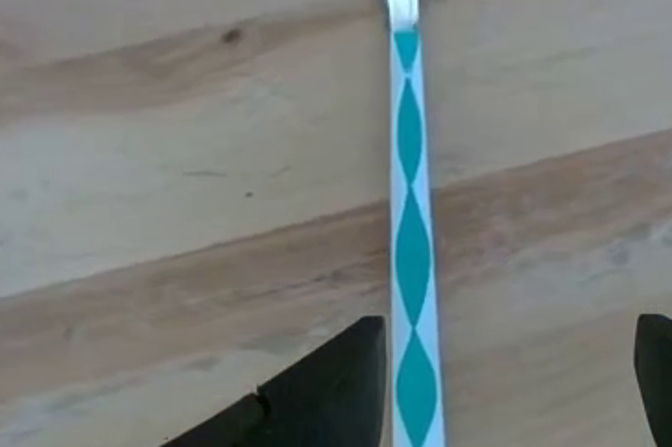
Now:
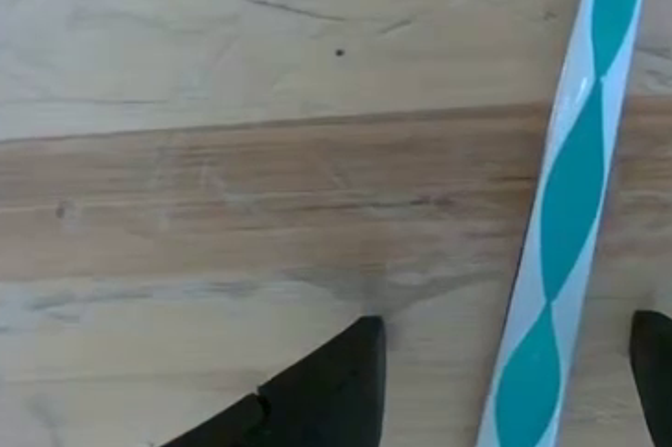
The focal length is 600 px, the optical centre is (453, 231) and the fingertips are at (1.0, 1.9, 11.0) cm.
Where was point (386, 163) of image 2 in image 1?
[291, 258]
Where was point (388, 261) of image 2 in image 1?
[305, 323]
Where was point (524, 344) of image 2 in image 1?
[405, 359]
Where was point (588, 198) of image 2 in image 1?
[422, 255]
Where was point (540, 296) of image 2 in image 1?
[407, 325]
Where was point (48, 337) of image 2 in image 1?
[67, 429]
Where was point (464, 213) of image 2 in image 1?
[351, 280]
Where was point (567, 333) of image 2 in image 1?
[432, 347]
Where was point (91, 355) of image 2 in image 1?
[100, 435]
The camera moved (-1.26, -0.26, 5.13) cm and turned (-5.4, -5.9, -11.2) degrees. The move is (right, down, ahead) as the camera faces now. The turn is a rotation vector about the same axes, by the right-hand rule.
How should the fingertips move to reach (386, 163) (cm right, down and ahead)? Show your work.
Same point in image 1: (291, 258)
Lens distortion: small
With the camera's turn undone = (291, 258) rotated by (5.4, 5.9, 11.2) degrees = (358, 176)
Parallax in x = 358 − 386 = -28 px
Pixels from centre = 358 − 453 = -95 px
Depth = (focal length × move right − pixels from centre × move ahead) / parallax = (600 × (-1.26) − (-95) × 5.13) / (-28) = (-756 − (-487.35)) / (-28) = -268.65 / (-28) = 9.6 cm
Right of the camera = (x − centre x) × depth / focal length = (386 − 453) × 9.6 / 600 = -1.1 cm
Down from the camera = (y − centre y) × depth / focal length = (163 − 231) × 9.6 / 600 = -1.1 cm
Offset = (right, down, depth) − fingertips = (-1.1, -1.1, 9.6) − (1.0, 1.9, 11.0) = (-2.1, -3.0, -1.4) cm
If I closed now, would that point be between the fingertips? no
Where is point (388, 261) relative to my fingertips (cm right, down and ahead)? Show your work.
Same point in image 1: (305, 323)
Lens distortion: small
With the camera's turn undone = (305, 323) rotated by (5.4, 5.9, 11.2) degrees = (361, 241)
Parallax in x = 361 − 388 = -27 px
Pixels from centre = 361 − 453 = -92 px
Depth = (focal length × move right − pixels from centre × move ahead) / parallax = (600 × (-1.26) − (-92) × 5.13) / (-27) = (-756 − (-471.96)) / (-27) = -284.04 / (-27) = 10.5 cm
Right of the camera = (x − centre x) × depth / focal length = (388 − 453) × 10.5 / 600 = -1.1 cm
Down from the camera = (y − centre y) × depth / focal length = (261 − 231) × 10.5 / 600 = 0.5 cm
Offset = (right, down, depth) − fingertips = (-1.1, 0.5, 10.5) − (1.0, 1.9, 11.0) = (-2.1, -1.4, -0.5) cm
If I closed now, would that point be between the fingertips? maybe
